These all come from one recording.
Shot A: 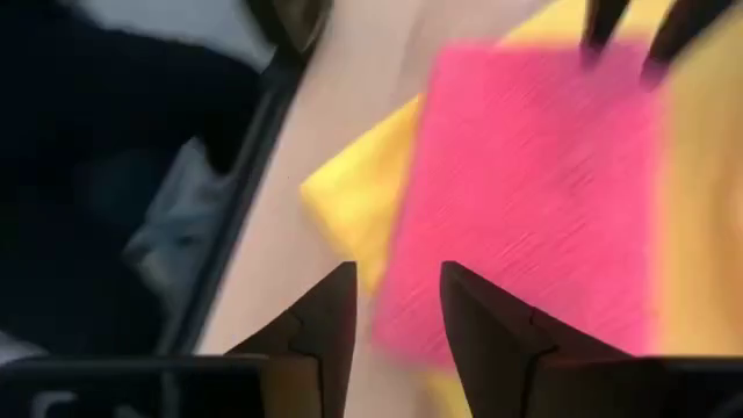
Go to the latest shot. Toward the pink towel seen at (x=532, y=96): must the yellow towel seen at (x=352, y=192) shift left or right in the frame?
right
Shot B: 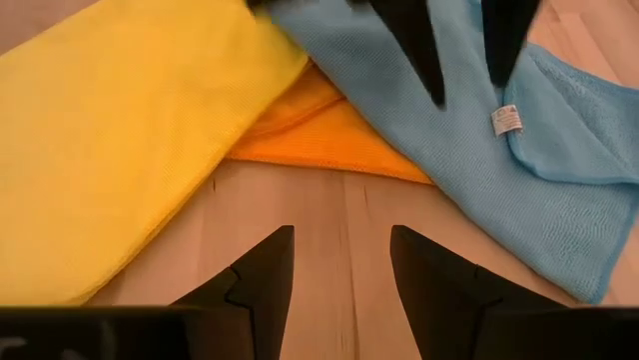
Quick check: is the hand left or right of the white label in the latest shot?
left
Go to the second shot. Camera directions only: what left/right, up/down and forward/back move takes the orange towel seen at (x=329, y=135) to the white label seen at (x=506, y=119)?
right by 13.0 centimetres, up by 1.3 centimetres and forward by 0.5 centimetres
